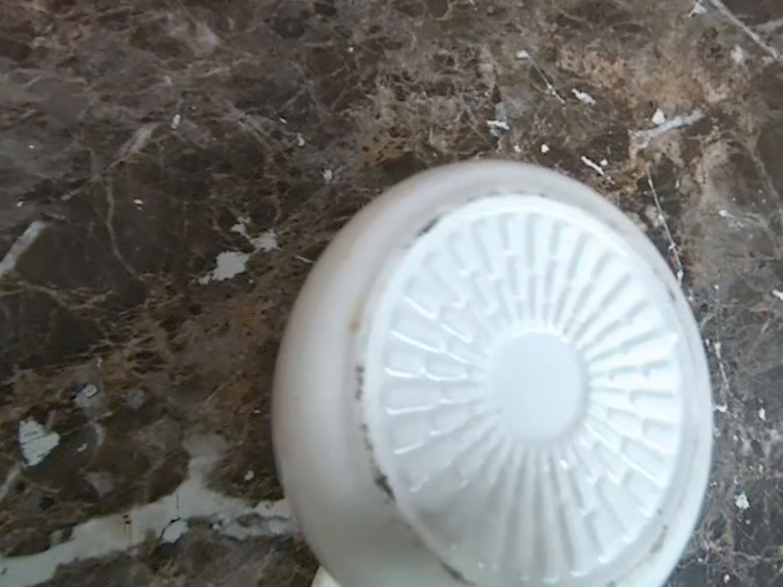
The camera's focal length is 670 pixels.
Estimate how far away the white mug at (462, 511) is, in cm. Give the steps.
True span: about 7.8 cm
Opposite edges: (291, 506), (695, 520)
Span in the image = sqrt((695 - 291)^2 + (520 - 506)^2) = 404 px
Depth = focal length * true span / span in the image = 670 * 7.8 / 404 = 12.9 cm
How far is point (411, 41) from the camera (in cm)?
24.0
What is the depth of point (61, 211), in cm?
18.3
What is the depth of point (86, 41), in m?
0.196
